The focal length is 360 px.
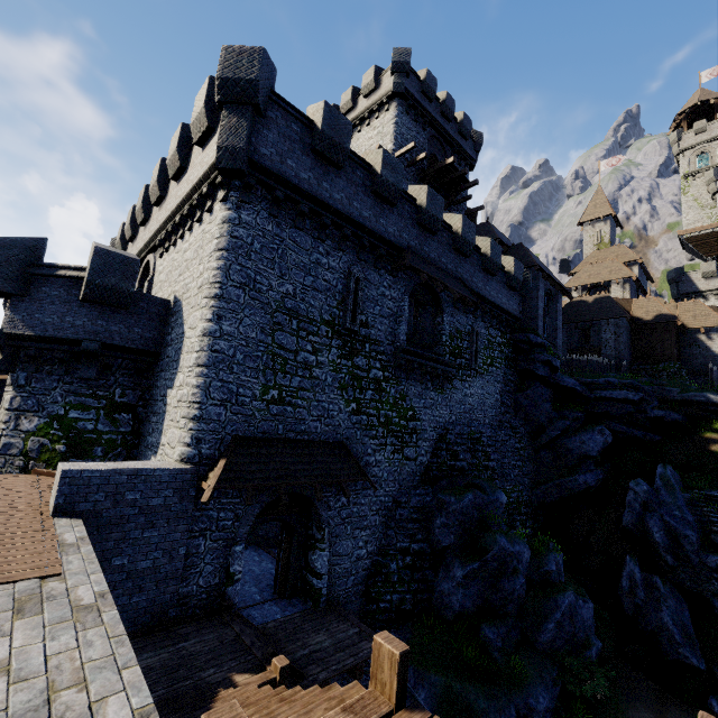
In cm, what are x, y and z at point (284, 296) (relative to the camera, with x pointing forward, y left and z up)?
(1219, 253, 211)

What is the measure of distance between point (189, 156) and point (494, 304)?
17230 mm

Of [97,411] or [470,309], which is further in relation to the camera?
[470,309]

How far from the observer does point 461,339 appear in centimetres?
1959

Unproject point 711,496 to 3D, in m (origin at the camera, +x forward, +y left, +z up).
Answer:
(18.97, -18.64, -7.26)

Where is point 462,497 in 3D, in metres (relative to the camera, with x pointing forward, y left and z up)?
(14.93, -4.32, -5.76)

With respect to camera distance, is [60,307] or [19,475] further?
[60,307]

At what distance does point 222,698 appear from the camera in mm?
5121

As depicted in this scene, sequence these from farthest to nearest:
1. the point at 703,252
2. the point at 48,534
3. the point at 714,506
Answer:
the point at 703,252
the point at 714,506
the point at 48,534

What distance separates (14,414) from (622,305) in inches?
1750

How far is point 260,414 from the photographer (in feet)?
37.3

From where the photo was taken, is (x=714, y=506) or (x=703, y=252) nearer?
(x=714, y=506)

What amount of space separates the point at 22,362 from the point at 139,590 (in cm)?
922

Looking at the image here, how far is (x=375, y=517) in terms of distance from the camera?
14.5m

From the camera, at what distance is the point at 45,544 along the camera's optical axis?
637cm

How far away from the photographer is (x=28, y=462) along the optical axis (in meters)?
12.0

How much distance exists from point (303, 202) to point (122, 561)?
11.7 meters

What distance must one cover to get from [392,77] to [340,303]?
72.2ft

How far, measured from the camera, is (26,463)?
1197 cm

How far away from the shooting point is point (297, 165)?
40.5 feet

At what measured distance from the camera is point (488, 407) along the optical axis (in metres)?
21.2

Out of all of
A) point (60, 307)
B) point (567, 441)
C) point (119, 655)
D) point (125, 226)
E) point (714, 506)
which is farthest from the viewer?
point (567, 441)

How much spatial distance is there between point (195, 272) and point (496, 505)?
15.5m
